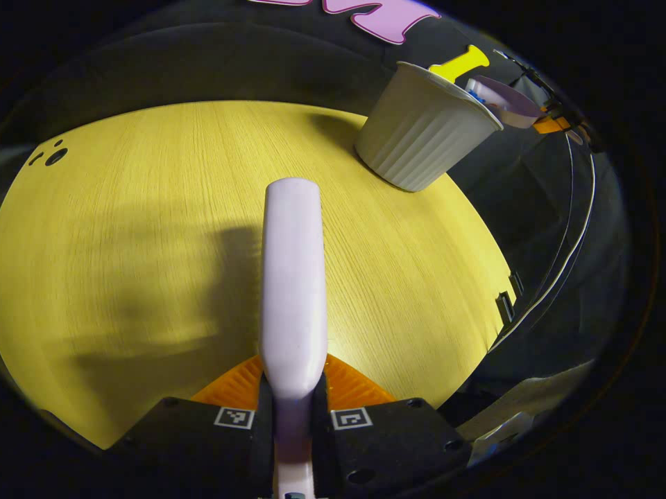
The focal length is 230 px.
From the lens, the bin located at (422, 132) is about 0.28 m away.
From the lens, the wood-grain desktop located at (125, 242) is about 0.15 m away.
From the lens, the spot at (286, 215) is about 0.14 m away.
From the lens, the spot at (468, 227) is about 0.47 m away.
